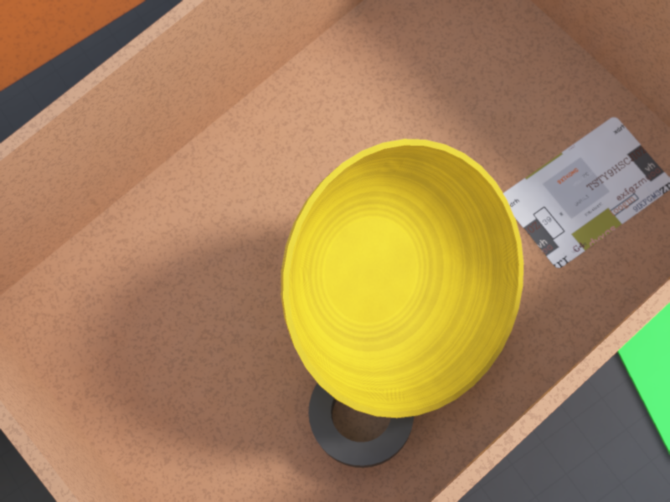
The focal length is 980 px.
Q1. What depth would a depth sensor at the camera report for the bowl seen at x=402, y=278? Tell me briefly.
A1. The bowl seen at x=402, y=278 sits 531 millimetres from the camera.

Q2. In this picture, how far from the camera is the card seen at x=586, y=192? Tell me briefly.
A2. In this image, the depth of the card seen at x=586, y=192 is roughly 562 millimetres.

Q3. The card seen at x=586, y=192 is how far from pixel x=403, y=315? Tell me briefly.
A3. Measured in 3D, the distance from pixel x=403, y=315 to the card seen at x=586, y=192 is 131 millimetres.

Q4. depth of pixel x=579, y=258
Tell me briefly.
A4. Measured from the camera, pixel x=579, y=258 is 552 millimetres away.

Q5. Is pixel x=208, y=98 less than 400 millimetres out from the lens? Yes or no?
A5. no

